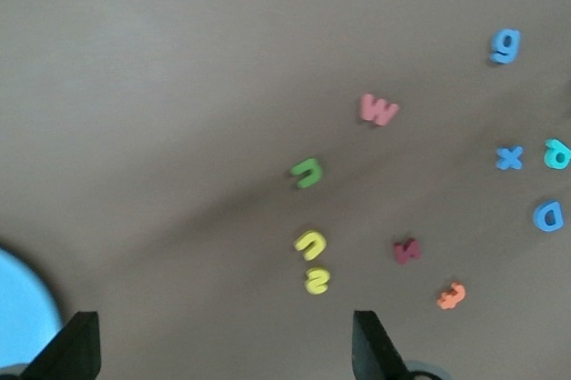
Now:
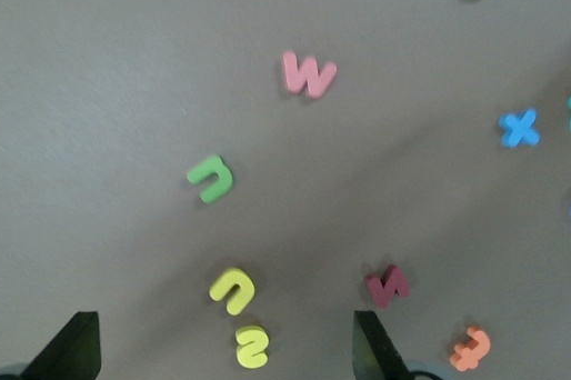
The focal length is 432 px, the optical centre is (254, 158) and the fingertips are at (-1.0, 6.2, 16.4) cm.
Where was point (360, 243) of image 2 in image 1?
[394, 223]
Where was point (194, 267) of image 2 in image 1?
[287, 227]
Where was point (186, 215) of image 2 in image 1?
[285, 193]
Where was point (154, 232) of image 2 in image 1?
[265, 203]
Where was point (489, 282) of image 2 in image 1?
[471, 256]
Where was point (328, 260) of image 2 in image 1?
[372, 231]
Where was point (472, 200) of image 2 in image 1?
[470, 202]
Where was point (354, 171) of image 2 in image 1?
[398, 176]
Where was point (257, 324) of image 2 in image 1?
[323, 267]
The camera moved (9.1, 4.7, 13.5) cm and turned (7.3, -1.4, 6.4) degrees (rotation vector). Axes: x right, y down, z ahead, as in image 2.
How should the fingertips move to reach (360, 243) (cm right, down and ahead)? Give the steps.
In image 1: (394, 223)
Lens distortion: small
With the camera's turn undone = (394, 223) rotated by (-7.3, 1.4, -6.4) degrees = (419, 264)
Parallax in x = 419 − 360 = 59 px
Pixels from centre = 419 − 254 = 165 px
Depth = (focal length × move right − pixels from centre × move ahead) / parallax = (432 × 9.1 − 165 × 13.5) / 59 = (3931.2 − 2227.5) / 59 = 1703.7 / 59 = 28.9 cm
Right of the camera = (x − centre x) × depth / focal length = (360 − 254) × 28.9 / 432 = 7.1 cm
Down from the camera = (y − centre y) × depth / focal length = (243 − 158) × 28.9 / 432 = 5.7 cm
From the fingertips = (right, down, depth) − fingertips = (7.1, 5.7, 28.9) − (-1.0, 6.2, 16.4) = (8.1, -0.5, 12.5) cm
Would the fingertips close on that exact spot? no
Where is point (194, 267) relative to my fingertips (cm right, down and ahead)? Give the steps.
In image 1: (287, 227)
Lens distortion: small
With the camera's turn undone = (287, 227) rotated by (-7.3, 1.4, -6.4) degrees = (310, 280)
Parallax in x = 310 − 194 = 116 px
Pixels from centre = 310 − 254 = 56 px
Depth = (focal length × move right − pixels from centre × move ahead) / parallax = (432 × 9.1 − 56 × 13.5) / 116 = (3931.2 − 756) / 116 = 3175.2 / 116 = 27.4 cm
Right of the camera = (x − centre x) × depth / focal length = (194 − 254) × 27.4 / 432 = -3.8 cm
Down from the camera = (y − centre y) × depth / focal length = (267 − 158) × 27.4 / 432 = 6.9 cm
From the fingertips = (right, down, depth) − fingertips = (-3.8, 6.9, 27.4) − (-1.0, 6.2, 16.4) = (-2.8, 0.7, 11.0) cm
Would the fingertips close on that exact spot? no
